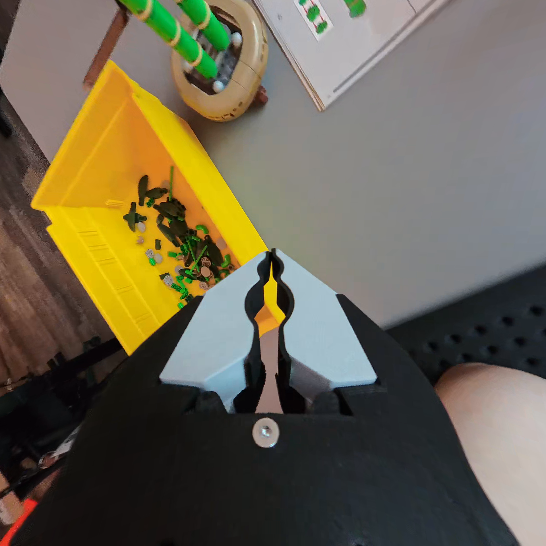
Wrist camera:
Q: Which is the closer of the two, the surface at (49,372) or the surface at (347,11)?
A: The surface at (347,11)
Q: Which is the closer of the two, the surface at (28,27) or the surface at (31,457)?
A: The surface at (28,27)
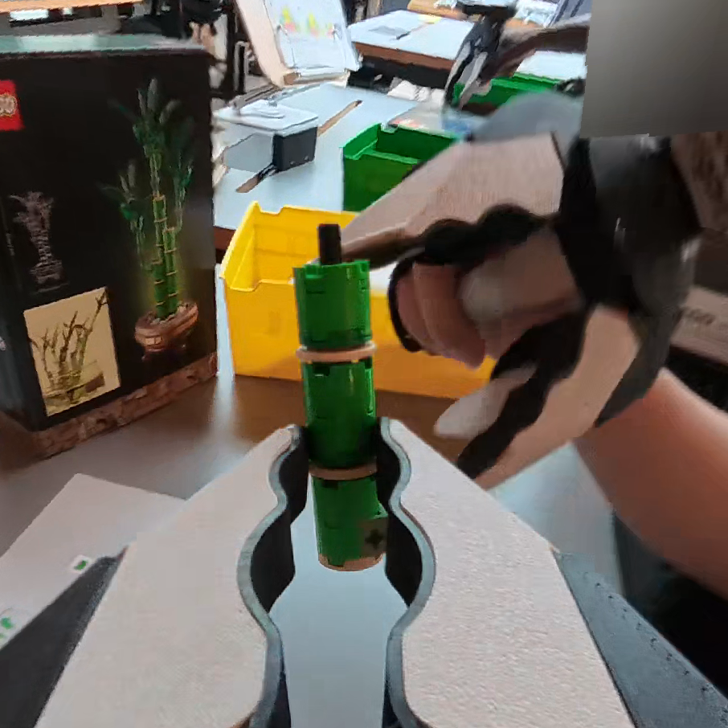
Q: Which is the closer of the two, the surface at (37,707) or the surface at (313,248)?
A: The surface at (37,707)
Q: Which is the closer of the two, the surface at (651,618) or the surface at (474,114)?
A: The surface at (651,618)
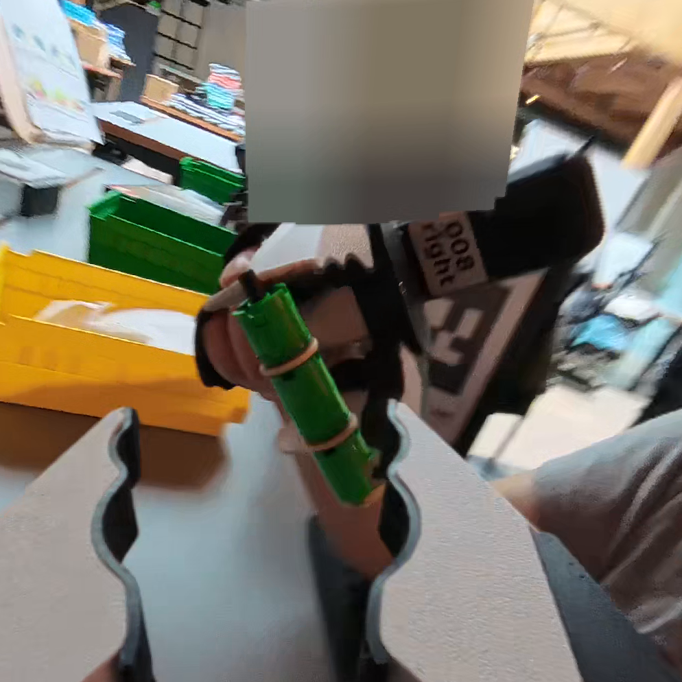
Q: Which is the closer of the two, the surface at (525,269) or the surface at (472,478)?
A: The surface at (472,478)
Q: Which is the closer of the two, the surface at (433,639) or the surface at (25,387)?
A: The surface at (433,639)
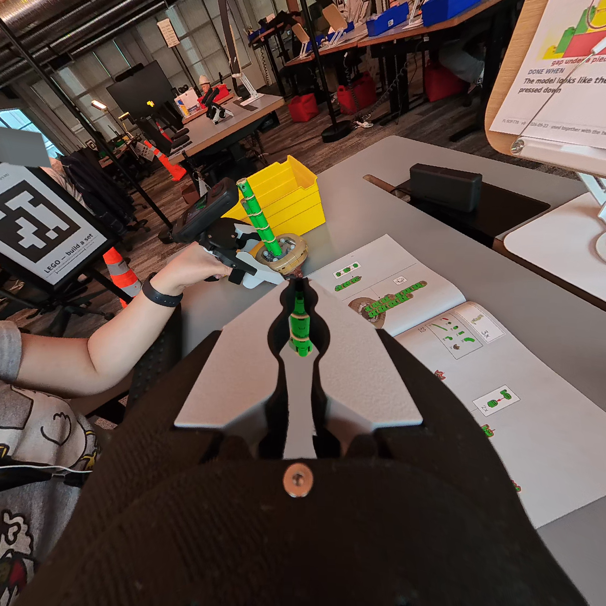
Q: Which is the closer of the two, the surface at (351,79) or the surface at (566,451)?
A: The surface at (566,451)
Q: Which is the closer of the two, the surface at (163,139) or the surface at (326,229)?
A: The surface at (326,229)
